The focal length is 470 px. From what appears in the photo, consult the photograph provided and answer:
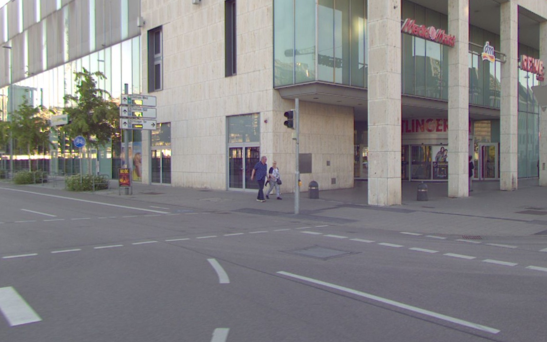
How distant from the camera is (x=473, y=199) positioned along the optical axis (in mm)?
18429

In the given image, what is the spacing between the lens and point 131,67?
30062 mm

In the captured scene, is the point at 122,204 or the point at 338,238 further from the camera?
the point at 122,204

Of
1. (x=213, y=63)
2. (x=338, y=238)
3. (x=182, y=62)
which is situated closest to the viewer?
(x=338, y=238)

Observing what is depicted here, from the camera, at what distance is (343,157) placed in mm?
24212

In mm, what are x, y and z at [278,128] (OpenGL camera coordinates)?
(214, 1846, -20876)

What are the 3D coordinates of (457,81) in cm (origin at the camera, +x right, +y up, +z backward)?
(782, 365, -1994)

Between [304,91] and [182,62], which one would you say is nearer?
[304,91]

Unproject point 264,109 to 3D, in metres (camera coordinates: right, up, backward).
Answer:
(-0.41, 2.63, -21.10)

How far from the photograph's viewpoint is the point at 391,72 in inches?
652

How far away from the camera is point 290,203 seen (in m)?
17.0

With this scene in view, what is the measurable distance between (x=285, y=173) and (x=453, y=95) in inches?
312

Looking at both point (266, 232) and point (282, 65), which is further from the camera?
point (282, 65)

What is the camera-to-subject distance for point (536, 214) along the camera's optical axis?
13.6 m

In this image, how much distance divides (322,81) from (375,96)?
9.93ft

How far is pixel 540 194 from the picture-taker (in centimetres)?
2051

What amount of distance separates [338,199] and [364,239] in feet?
29.5

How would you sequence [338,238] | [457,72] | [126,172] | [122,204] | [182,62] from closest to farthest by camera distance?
[338,238], [122,204], [457,72], [182,62], [126,172]

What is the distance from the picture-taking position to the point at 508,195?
1991cm

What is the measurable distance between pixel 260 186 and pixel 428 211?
652 cm

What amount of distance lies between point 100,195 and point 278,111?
358 inches

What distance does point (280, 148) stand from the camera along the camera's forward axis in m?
21.0

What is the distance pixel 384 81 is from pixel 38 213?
11912 millimetres
